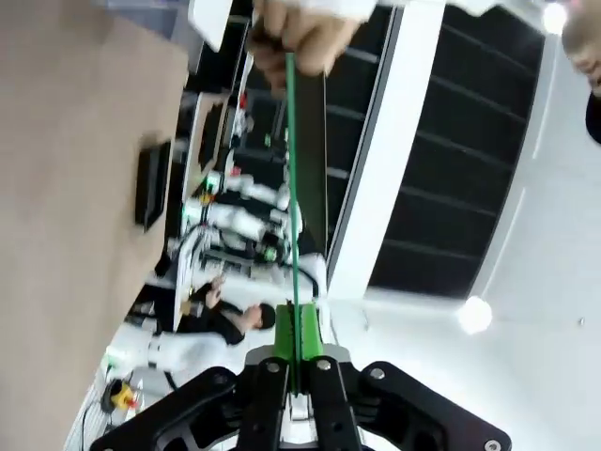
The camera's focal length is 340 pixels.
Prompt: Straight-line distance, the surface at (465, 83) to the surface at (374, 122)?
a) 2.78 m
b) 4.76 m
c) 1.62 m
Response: c)

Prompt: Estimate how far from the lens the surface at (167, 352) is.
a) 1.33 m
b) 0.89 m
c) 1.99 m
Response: b)

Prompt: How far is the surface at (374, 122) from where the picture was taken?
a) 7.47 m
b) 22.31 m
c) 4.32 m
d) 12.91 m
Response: c)

